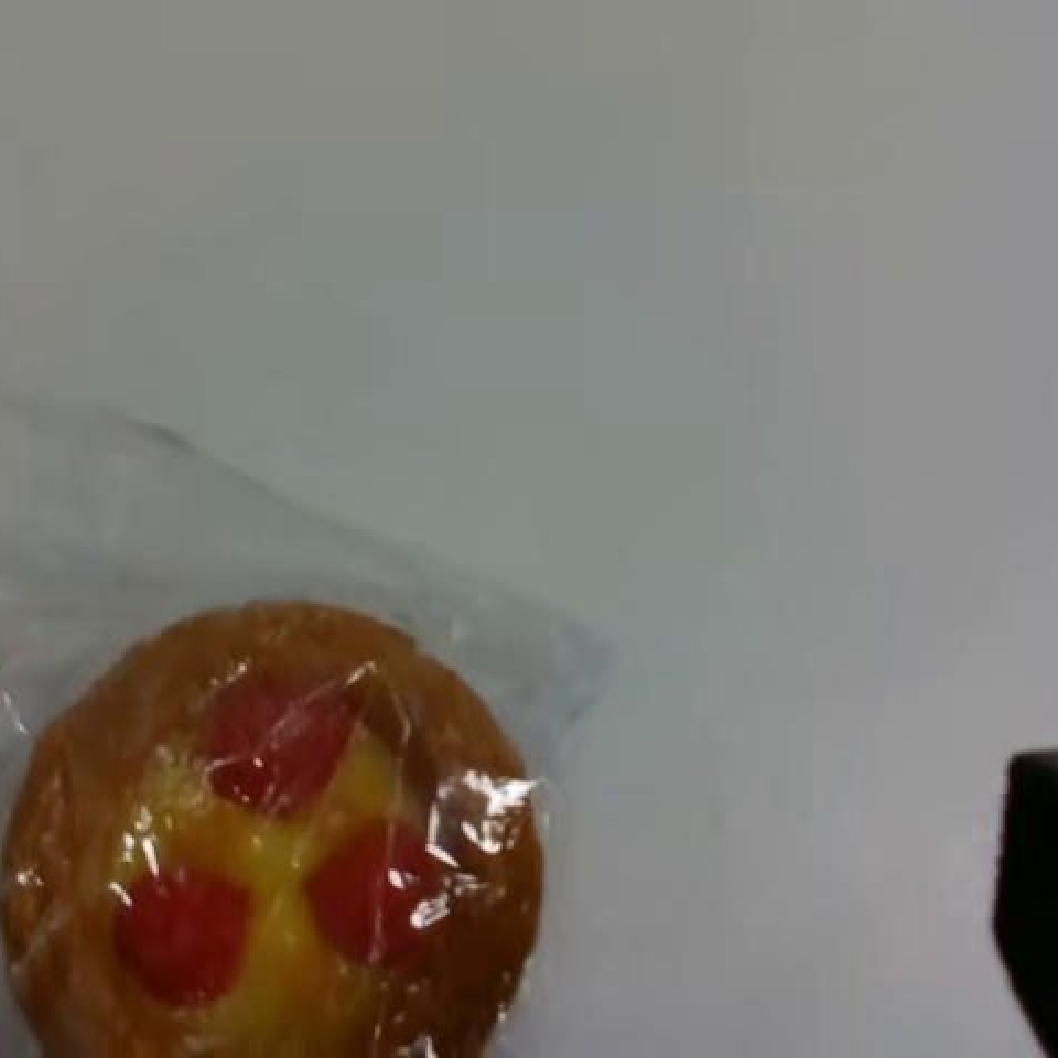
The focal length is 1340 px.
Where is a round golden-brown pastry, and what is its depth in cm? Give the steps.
Pixel: (274, 849)
Opposite edges: (9, 829), (534, 829)
Size in the image = 534 - 9 = 525 px
Physical size ≈ 7.0 cm
Distance from the camera = focal length · physical size / size in the image = 1340 · 7.0 / 525 = 17.9 cm
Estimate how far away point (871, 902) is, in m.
0.202
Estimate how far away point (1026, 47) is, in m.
0.264
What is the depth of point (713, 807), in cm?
20.4
